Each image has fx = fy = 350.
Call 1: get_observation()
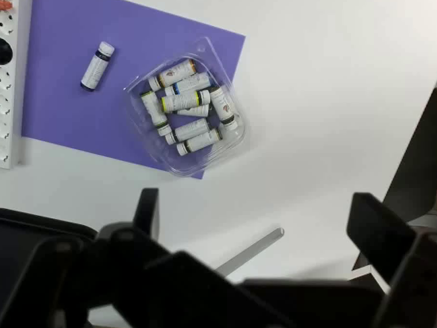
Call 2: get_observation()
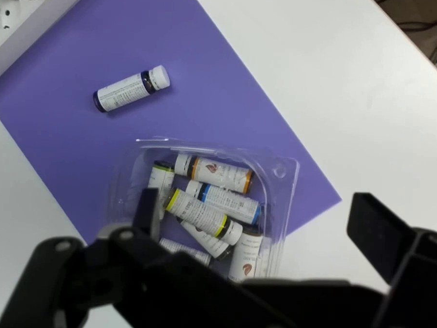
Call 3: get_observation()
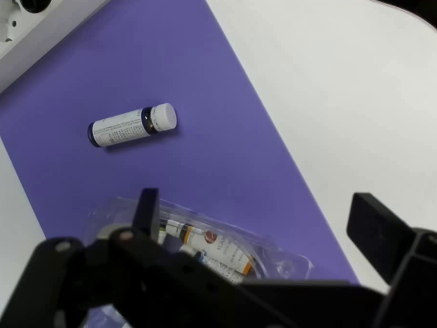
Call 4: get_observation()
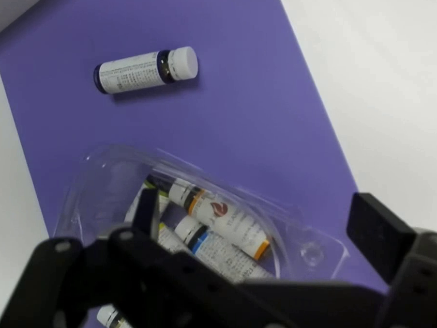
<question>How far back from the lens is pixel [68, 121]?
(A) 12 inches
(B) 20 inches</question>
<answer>A</answer>
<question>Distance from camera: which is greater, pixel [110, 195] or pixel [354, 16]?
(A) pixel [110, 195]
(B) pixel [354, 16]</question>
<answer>A</answer>
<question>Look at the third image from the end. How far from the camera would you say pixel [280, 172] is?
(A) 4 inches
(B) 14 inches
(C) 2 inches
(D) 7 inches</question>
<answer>B</answer>
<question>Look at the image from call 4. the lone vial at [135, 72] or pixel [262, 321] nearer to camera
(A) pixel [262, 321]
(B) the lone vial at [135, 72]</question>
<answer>A</answer>
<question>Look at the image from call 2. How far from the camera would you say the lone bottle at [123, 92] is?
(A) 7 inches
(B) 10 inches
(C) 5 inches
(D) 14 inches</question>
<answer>D</answer>
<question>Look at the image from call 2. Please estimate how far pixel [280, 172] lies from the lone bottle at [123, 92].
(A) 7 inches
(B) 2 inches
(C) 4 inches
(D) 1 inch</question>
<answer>A</answer>
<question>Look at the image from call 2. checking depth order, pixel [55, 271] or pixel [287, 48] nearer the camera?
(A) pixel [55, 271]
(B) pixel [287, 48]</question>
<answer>A</answer>
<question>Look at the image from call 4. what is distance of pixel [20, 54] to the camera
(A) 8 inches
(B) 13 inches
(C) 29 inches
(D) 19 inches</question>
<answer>B</answer>
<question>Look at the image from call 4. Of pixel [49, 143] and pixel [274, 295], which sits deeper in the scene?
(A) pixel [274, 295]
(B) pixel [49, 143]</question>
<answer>B</answer>
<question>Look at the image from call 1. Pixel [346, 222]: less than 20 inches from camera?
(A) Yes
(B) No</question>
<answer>B</answer>
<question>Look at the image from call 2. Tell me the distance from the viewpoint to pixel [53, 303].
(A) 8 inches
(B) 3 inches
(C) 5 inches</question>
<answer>B</answer>
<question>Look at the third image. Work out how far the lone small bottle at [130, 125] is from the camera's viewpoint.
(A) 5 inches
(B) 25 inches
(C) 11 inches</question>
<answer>C</answer>
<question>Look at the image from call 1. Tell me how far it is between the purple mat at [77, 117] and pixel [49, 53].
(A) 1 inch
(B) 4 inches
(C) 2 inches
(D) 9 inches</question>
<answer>B</answer>
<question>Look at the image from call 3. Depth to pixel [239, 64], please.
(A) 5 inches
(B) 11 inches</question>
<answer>B</answer>
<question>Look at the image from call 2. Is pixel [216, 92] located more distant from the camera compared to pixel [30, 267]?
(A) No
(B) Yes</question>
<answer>B</answer>
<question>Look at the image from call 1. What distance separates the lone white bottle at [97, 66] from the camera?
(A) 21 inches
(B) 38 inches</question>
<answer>A</answer>
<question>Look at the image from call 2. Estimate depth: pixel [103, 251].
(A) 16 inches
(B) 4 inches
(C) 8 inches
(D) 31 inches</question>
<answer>B</answer>
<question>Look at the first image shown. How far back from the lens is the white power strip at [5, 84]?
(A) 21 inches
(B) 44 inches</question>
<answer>A</answer>
